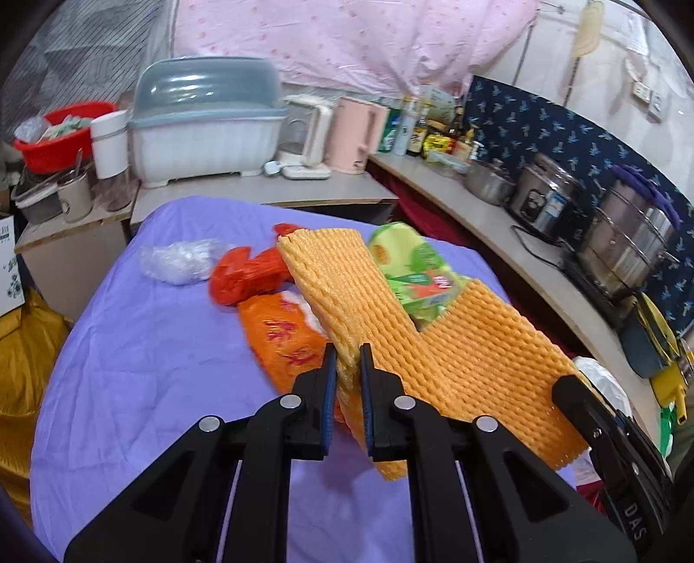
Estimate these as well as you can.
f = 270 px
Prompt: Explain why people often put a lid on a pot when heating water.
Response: A lid keeps heat and steam in, so the water boils faster and uses less energy.

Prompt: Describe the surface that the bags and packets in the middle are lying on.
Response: They are lying on a table covered with a purple cloth.

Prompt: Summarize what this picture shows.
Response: A black gripper holds a textured orange cloth over a purple-covered table with plastic bags and packets, in a kitchen with counters full of containers, bottles and cookware.

Prompt: Distance of point column 272, row 223 from the lens? No need to be exact. Spell it out.
Response: Forty-three centimetres

Prompt: Report the point-to-point distance between the purple-covered counter @ column 152, row 347 and point column 272, row 223. No need to be exact. Spell it out.
Response: Twenty-eight centimetres

